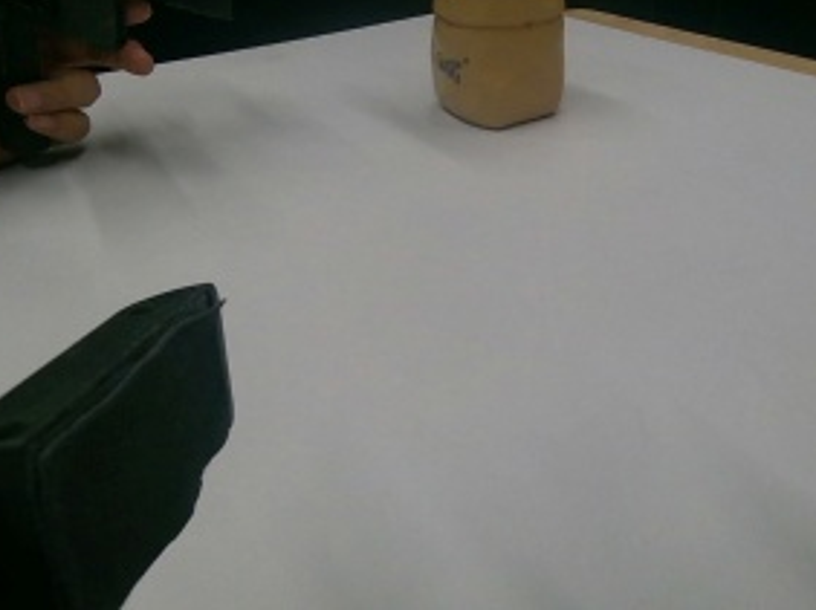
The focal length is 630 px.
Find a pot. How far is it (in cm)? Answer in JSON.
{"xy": [496, 44], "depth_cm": 33.7}
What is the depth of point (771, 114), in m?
0.367
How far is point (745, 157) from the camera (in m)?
0.319
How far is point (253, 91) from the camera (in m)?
0.443
